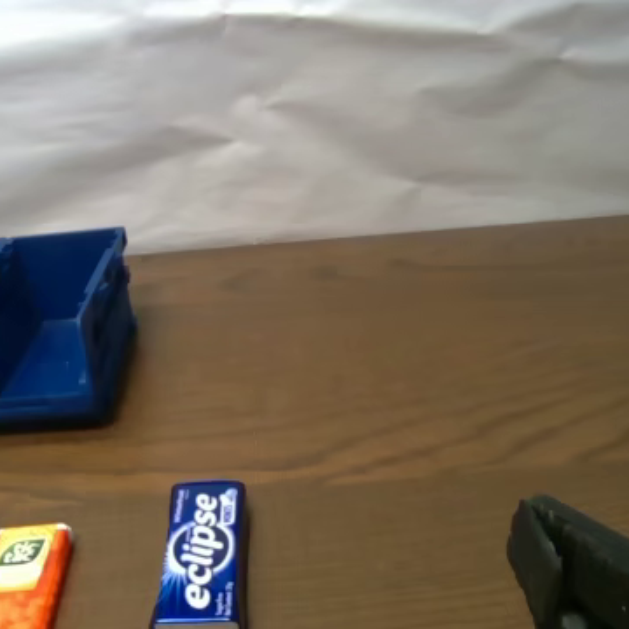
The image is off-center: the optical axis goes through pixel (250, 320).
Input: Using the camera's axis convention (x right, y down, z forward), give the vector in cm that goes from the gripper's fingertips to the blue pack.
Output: (-2.2, 7.6, 16.3)
